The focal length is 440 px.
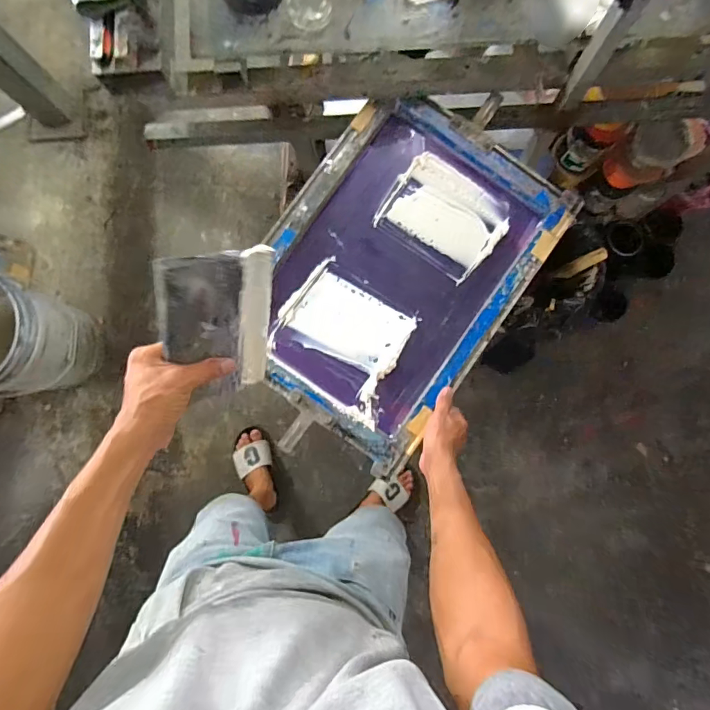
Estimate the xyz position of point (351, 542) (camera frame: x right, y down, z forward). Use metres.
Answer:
(-0.001, 0.300, 0.716)

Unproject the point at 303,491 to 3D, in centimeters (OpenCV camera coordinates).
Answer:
(-15.0, 41.4, 136.8)

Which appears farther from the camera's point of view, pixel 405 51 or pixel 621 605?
pixel 621 605

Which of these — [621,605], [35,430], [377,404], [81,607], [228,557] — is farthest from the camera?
[35,430]

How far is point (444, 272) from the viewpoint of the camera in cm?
73.7

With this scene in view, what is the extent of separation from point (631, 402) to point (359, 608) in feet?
3.851

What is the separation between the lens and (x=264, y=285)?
512 mm

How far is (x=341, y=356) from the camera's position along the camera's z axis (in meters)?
0.742

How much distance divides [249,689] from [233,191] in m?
1.436

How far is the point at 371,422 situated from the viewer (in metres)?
0.718

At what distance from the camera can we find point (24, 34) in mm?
1486

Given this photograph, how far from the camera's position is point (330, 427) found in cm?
71.3

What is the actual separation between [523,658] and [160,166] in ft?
5.178

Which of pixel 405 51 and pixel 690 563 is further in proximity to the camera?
pixel 690 563

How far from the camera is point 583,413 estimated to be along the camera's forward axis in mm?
1333

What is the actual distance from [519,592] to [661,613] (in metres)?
0.410

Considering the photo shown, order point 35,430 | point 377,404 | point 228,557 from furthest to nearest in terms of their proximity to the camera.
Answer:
point 35,430 → point 377,404 → point 228,557

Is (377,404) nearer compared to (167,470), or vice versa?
(377,404)

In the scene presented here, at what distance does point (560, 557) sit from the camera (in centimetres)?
130.2

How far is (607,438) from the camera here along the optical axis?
133.0 cm

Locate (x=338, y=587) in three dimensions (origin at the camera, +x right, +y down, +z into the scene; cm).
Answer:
(-1.8, 29.8, 57.7)

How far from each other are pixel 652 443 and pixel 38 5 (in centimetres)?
244.1

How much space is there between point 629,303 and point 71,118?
1.857 meters
